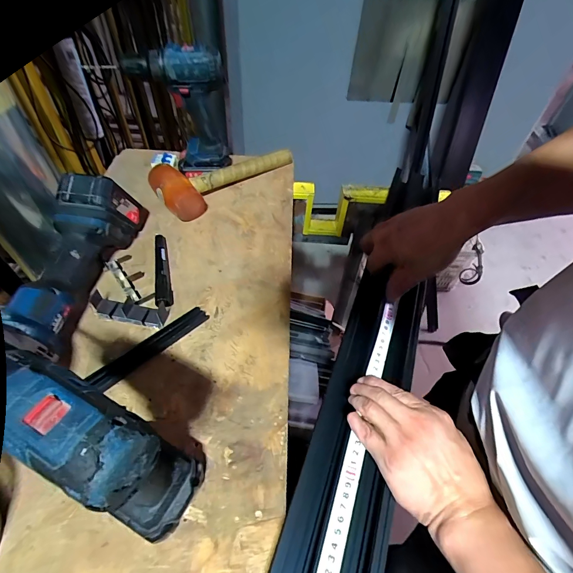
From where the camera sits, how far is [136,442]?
17.6cm

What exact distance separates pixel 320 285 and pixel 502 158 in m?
0.961

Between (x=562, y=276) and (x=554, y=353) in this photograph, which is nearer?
(x=554, y=353)

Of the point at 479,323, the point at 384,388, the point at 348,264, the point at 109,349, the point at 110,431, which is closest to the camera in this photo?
the point at 110,431

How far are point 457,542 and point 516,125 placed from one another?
1.548 meters

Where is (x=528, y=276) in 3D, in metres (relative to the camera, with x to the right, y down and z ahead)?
(1.319, -0.053, 1.846)

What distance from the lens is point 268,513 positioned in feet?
1.087

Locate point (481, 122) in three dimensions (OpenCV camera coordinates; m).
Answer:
(0.656, -0.550, 1.139)

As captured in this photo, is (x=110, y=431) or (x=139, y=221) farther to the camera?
(x=139, y=221)

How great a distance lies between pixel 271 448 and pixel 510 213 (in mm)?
359

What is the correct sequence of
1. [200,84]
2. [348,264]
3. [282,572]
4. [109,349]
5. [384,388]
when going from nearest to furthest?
[282,572]
[384,388]
[109,349]
[200,84]
[348,264]

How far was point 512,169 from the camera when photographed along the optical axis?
1.192 ft

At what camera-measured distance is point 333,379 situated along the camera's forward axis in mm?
420

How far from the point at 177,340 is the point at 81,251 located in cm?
17.6

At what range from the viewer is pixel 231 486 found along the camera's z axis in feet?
1.125

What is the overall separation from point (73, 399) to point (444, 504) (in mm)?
307

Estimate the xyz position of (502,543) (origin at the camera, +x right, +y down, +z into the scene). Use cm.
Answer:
(16.9, 20.1, 26.5)

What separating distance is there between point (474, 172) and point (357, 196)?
994 mm

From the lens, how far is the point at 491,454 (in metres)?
0.293

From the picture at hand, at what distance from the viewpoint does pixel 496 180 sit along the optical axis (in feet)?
1.216

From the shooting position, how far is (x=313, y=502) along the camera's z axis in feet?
1.109

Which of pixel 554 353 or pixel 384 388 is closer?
pixel 554 353

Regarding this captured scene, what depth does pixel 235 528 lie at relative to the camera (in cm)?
32.2
